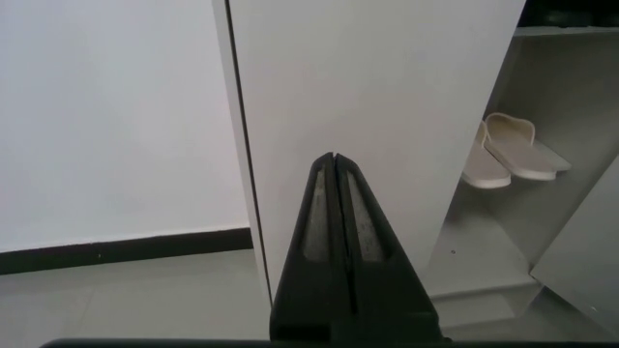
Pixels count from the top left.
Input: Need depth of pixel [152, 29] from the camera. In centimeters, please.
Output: 46.8 centimeters.
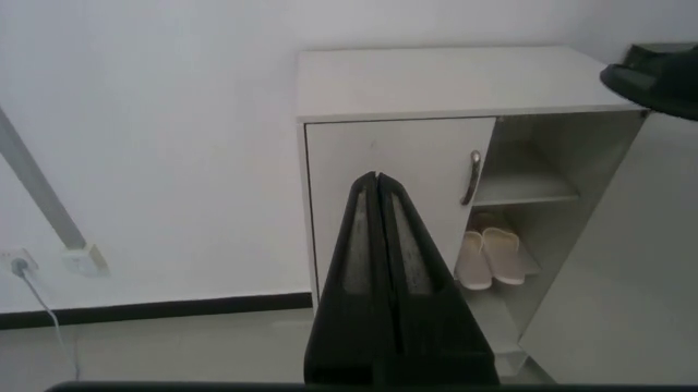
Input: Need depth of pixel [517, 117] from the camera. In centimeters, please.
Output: 76.4 centimeters.
